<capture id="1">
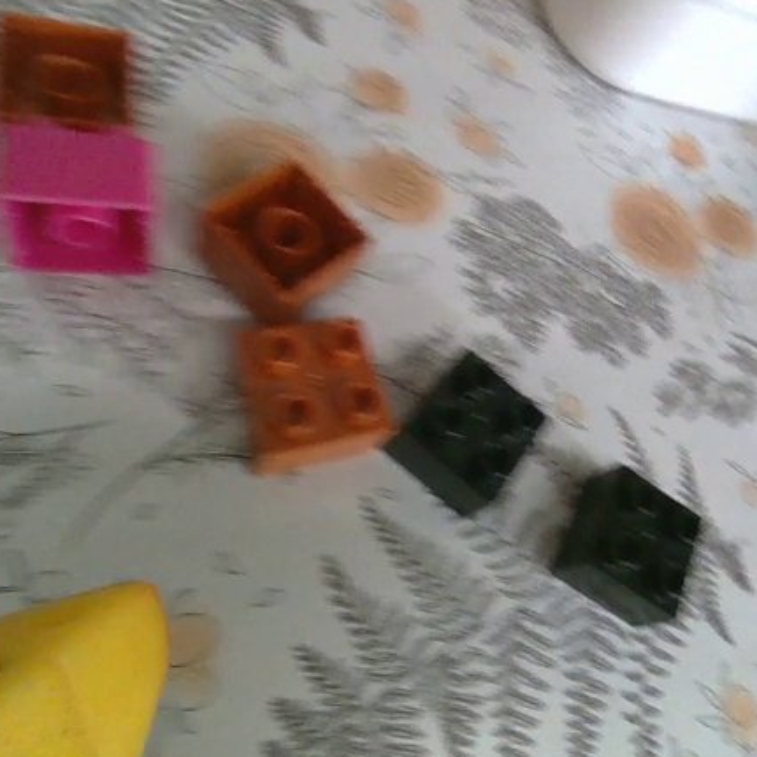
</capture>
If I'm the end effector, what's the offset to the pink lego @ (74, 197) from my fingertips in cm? left: 8.4 centimeters / up: 4.0 centimeters / forward: 7.6 centimeters
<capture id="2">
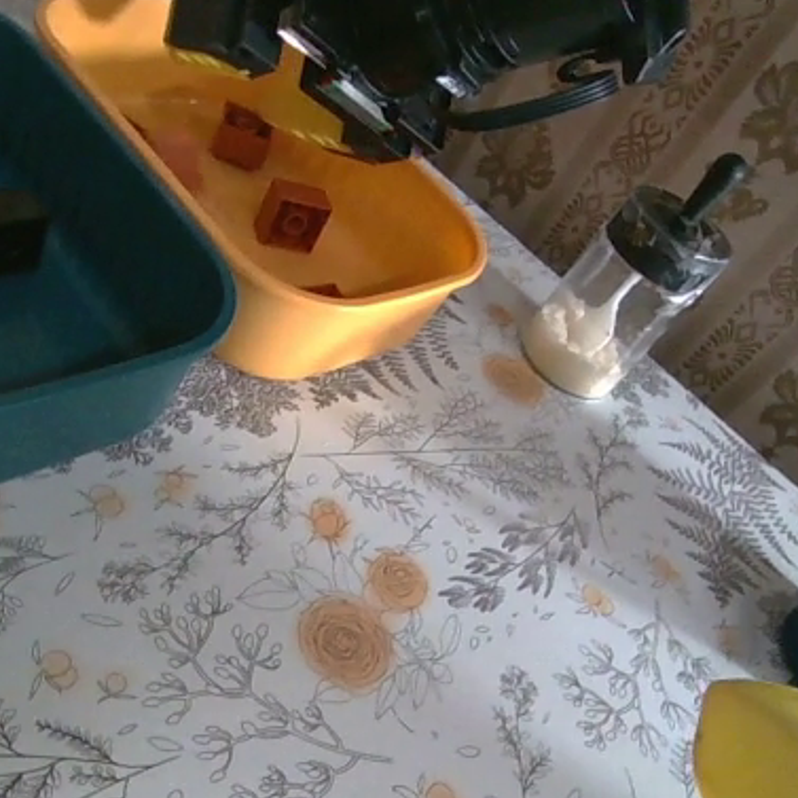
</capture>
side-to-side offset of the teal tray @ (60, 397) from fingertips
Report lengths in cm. left: 8.3 centimeters
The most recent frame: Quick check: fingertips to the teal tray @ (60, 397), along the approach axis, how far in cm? 16.4 centimeters
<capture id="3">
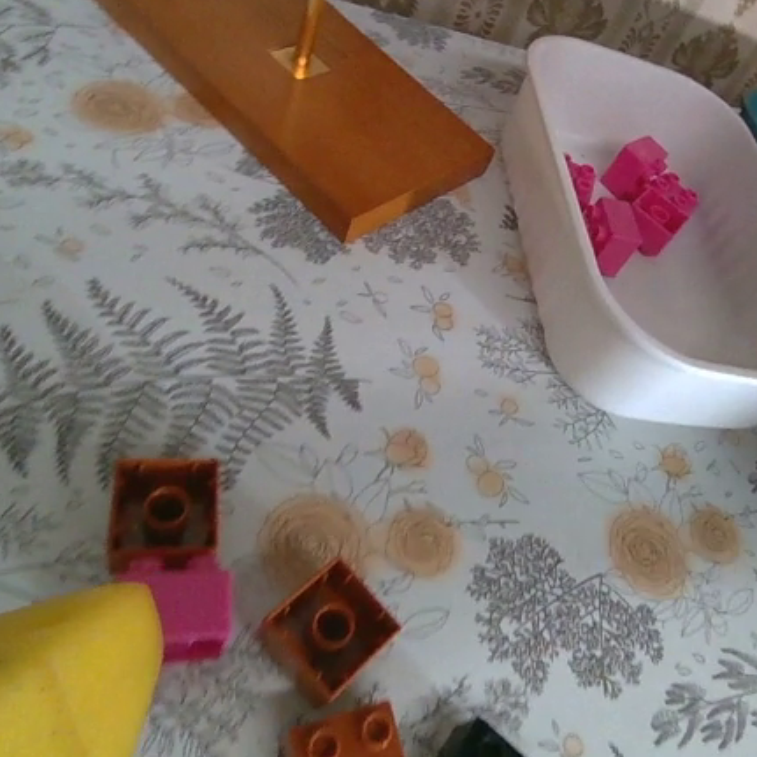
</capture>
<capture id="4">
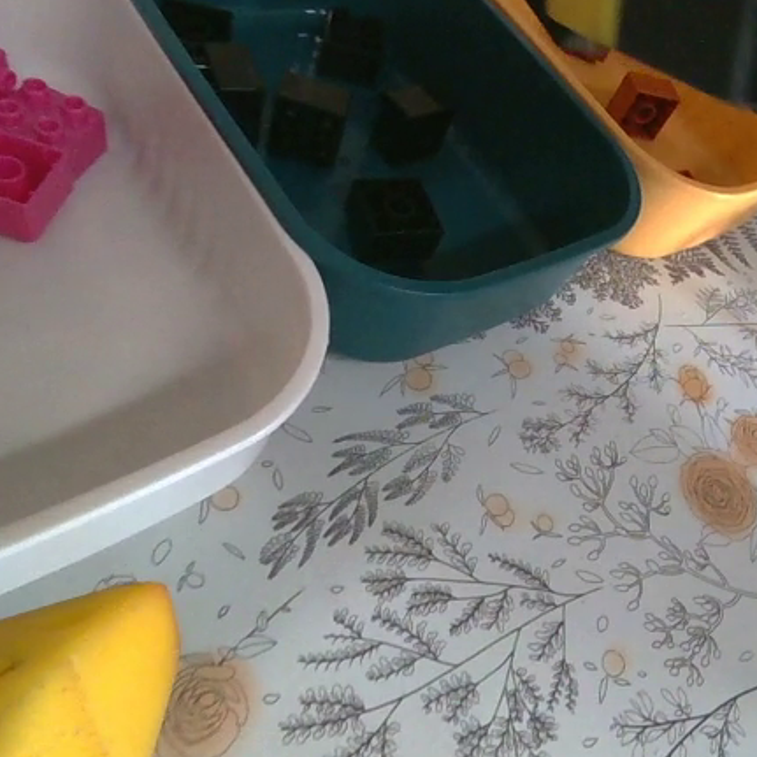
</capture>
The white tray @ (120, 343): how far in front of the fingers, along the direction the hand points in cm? 15.4 centimeters
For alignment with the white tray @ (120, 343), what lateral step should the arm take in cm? left: 12.5 centimeters
